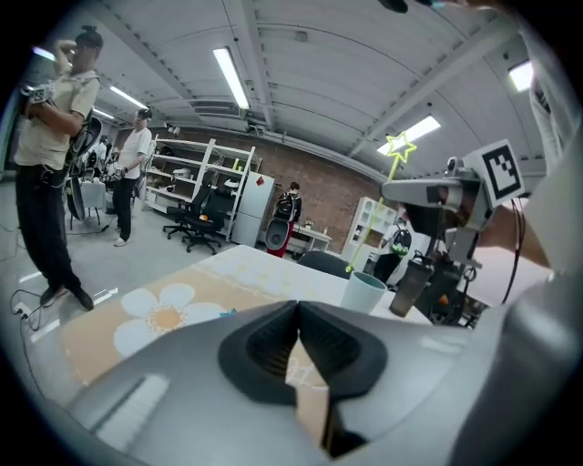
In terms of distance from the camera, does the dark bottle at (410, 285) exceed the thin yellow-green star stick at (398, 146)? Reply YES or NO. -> NO
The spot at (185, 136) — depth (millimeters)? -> approx. 2748 millimeters
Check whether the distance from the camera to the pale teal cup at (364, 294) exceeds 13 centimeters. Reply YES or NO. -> YES
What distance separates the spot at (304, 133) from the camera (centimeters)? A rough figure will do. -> approx. 279 centimeters
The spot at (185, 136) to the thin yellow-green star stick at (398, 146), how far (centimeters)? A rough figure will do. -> approx. 495 centimeters
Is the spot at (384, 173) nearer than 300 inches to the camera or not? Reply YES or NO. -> YES
